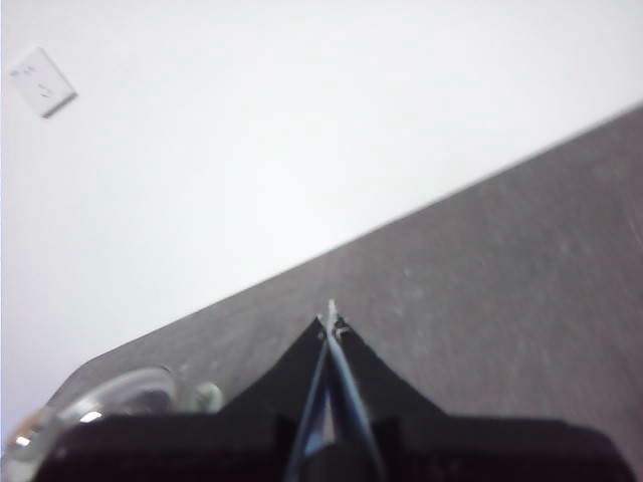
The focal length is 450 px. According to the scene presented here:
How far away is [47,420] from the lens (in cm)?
40.6

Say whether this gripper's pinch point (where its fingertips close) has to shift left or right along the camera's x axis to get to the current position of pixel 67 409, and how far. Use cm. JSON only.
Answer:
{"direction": "left", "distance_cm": 28.4}

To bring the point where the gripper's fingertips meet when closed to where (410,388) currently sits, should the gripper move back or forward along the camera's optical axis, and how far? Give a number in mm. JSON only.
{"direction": "back", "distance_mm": 46}

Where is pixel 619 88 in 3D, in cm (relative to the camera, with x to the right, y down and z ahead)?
(44.9, -23.4, 70.5)

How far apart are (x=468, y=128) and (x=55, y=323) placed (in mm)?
985

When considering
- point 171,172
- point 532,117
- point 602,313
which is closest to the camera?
point 602,313

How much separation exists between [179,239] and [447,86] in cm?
58.0

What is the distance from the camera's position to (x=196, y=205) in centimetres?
87.7

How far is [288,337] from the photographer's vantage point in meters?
0.680

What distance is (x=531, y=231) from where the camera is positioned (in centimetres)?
58.4

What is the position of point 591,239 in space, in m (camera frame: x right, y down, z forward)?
(0.295, 0.000, 0.514)

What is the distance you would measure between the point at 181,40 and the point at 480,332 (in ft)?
2.106

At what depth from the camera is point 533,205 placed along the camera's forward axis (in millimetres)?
632

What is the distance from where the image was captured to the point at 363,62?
28.86 inches

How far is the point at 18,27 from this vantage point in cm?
75.4

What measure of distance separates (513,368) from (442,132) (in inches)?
17.94

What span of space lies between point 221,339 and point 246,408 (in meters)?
0.752

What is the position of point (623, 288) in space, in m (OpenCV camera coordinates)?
(0.280, 0.047, 0.433)

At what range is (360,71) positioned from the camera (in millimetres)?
739

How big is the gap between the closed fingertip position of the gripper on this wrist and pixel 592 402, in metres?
0.323

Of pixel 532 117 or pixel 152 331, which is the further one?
pixel 152 331

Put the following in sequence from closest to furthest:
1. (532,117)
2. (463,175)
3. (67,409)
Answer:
(67,409)
(532,117)
(463,175)

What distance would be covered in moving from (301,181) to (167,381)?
45.8 centimetres

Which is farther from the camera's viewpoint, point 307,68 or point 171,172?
point 171,172

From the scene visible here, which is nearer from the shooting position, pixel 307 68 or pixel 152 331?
pixel 307 68

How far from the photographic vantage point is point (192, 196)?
87.0 cm

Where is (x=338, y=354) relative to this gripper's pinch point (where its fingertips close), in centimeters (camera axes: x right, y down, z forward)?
(0.2, 0.1, -3.0)
